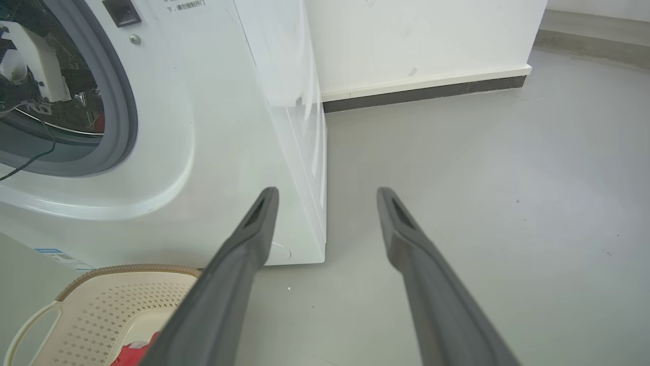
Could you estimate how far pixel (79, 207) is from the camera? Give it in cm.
Around 39.6 centimeters.

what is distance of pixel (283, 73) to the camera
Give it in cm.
Around 31.2 centimeters.

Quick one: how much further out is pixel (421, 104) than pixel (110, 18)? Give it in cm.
Around 66.2 centimeters.

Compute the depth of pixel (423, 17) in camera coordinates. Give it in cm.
Around 69.6 centimeters.

